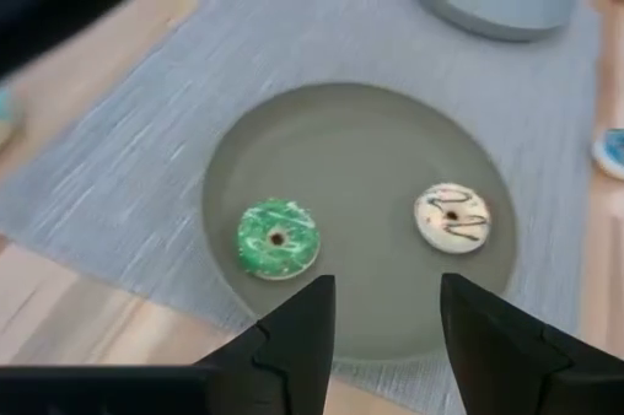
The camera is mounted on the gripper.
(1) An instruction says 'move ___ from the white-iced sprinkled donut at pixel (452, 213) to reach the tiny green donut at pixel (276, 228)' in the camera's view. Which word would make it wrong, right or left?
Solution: right
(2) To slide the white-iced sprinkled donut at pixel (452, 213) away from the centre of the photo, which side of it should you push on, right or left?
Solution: left
